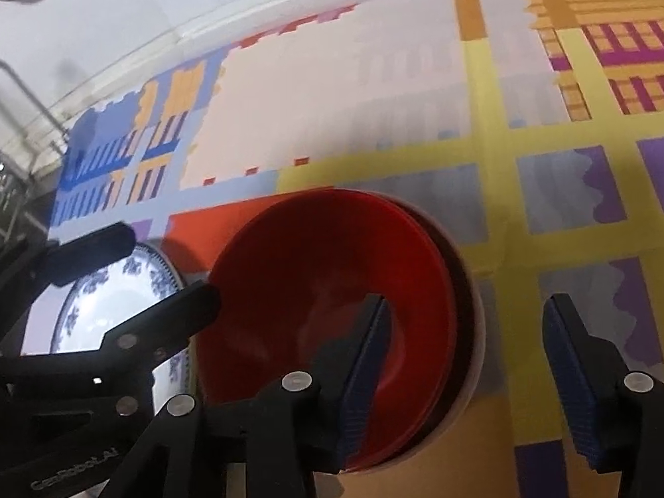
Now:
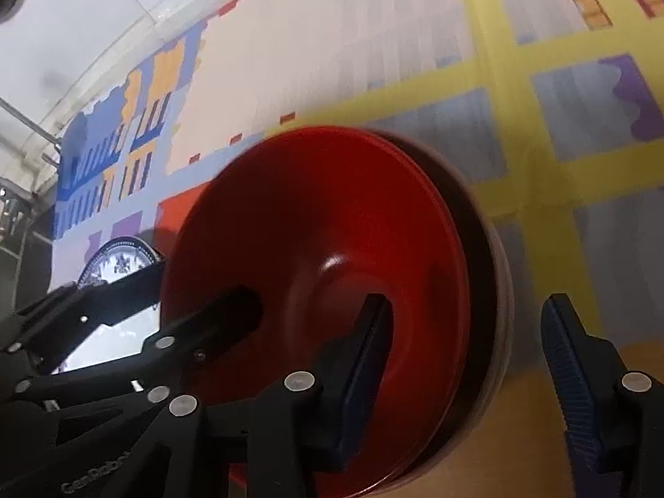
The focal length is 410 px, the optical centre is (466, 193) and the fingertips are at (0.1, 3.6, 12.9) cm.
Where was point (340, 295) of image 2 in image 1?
[336, 319]
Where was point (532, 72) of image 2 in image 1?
[519, 155]
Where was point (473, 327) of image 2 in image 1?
[458, 352]
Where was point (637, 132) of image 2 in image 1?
[598, 215]
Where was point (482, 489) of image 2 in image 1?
[445, 487]
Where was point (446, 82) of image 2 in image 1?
[445, 154]
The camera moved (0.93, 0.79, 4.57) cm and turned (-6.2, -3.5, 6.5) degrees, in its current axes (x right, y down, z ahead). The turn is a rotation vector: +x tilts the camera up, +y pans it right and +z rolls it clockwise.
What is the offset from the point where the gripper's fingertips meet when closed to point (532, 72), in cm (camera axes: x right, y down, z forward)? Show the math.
Same point in image 1: (519, 155)
Lens distortion: too large to triangulate
Depth ≈ 22.4 cm
Right of the camera ≈ 3.8 cm
Down from the camera ≈ -6.9 cm
Offset = (right, down, depth) - fingertips = (3.8, -6.9, 22.4) - (0.1, 3.6, 12.9) = (3.7, -10.5, 9.5) cm
Is that point where the fingertips would close? no
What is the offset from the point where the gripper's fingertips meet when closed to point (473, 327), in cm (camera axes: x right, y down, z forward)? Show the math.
Same point in image 1: (458, 352)
Lens distortion: small
Corrected for the turn = (458, 352) rotated by (6.2, 3.5, -6.5) degrees = (498, 302)
Shift in x = 498 - 473 = 25 px
Pixels from centre = 498 - 466 = 32 px
Depth = (focal length * move right - pixels from centre * move ahead) / shift = (410 * 0.93 - 32 * 4.57) / 25 = (381.3 - 146.24) / 25 = 235.06 / 25 = 9.4 cm
Right of the camera = (x - centre x) * depth / focal length = (473 - 466) * 9.4 / 410 = 0.2 cm
Down from the camera = (y - centre y) * depth / focal length = (327 - 193) * 9.4 / 410 = 3.1 cm
Offset = (right, down, depth) - fingertips = (0.2, 3.1, 9.4) - (0.1, 3.6, 12.9) = (0.1, -0.5, -3.5) cm
Is that point where the fingertips would close? maybe
